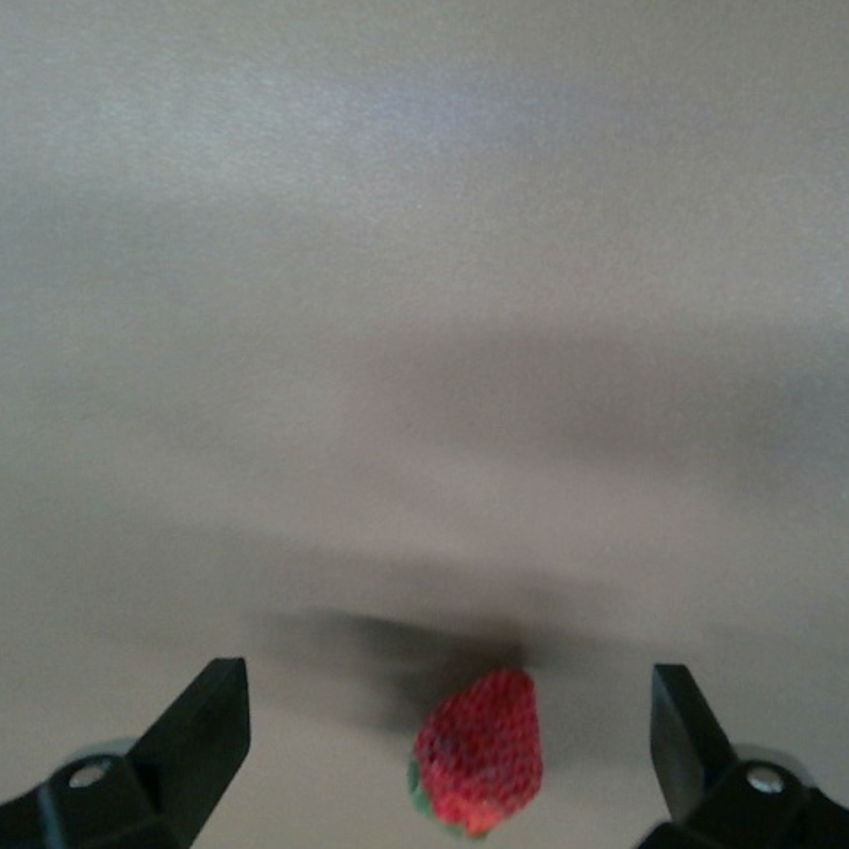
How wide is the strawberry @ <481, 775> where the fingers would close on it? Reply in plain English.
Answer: Maybe 3.4 centimeters.
